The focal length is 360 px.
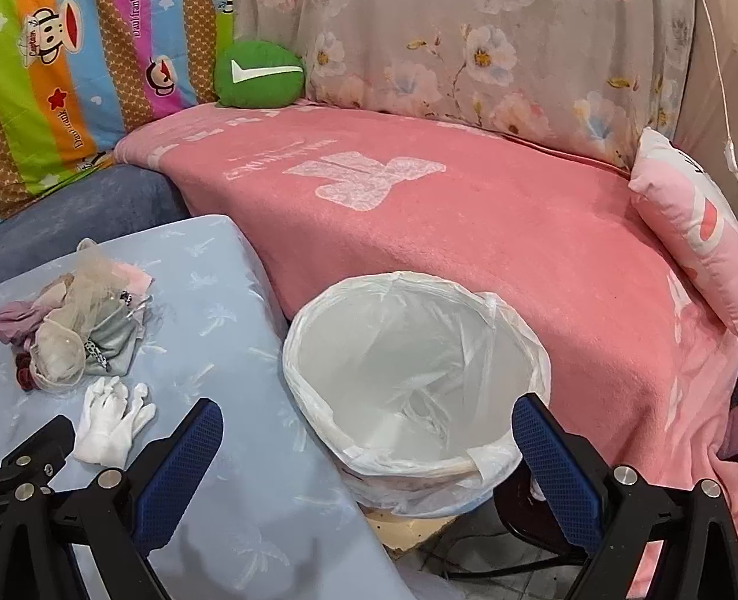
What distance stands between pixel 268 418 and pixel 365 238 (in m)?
0.269

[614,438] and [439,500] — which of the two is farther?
[614,438]

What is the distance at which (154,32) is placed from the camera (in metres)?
0.763

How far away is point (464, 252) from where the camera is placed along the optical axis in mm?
432

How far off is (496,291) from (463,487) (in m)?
0.222

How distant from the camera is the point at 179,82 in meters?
0.967

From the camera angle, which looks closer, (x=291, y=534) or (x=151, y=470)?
(x=151, y=470)

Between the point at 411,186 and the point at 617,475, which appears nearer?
the point at 617,475

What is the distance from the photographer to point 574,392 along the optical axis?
354mm

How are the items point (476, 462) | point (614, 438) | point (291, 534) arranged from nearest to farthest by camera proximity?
point (291, 534), point (476, 462), point (614, 438)

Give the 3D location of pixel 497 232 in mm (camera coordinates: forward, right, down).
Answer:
(477, 181, -96)

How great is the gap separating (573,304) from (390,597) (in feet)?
1.144

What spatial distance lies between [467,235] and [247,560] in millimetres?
441

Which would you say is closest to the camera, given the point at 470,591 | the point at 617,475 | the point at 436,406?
the point at 617,475

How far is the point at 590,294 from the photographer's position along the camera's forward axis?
37.9cm

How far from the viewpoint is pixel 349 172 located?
2.013ft

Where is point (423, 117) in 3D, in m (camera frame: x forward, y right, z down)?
(1.019, 0.173, -0.576)

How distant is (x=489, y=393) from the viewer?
40.7 cm

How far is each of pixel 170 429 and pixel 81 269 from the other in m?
0.238

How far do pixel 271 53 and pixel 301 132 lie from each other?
593 mm

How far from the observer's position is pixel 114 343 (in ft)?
1.011

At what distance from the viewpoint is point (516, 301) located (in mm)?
377

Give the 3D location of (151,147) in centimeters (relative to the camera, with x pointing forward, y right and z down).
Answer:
(82.2, -62.3, -44.0)
